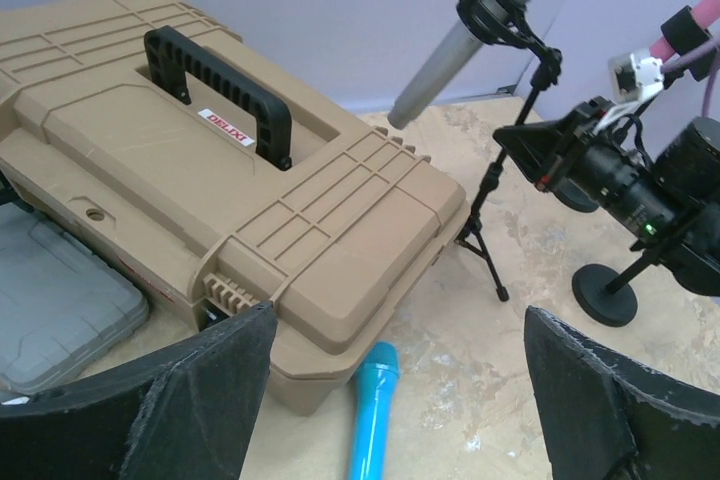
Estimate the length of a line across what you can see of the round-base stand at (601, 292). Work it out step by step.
Physical span ≈ 10.8 cm
Edges: (580, 269), (629, 322)
Span in the image = √((629 − 580)² + (322 − 269)²) = 72 px
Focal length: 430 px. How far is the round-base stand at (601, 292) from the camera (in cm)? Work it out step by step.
Depth = focal length × physical span ÷ span in the image = 430 × 10.8 ÷ 72 = 64.5 cm
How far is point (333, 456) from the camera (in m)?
0.432
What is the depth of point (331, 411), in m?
0.457
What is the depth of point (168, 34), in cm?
33.6
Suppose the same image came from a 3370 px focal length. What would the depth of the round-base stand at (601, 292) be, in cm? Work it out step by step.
Depth = focal length × physical span ÷ span in the image = 3370 × 10.8 ÷ 72 = 505.5 cm
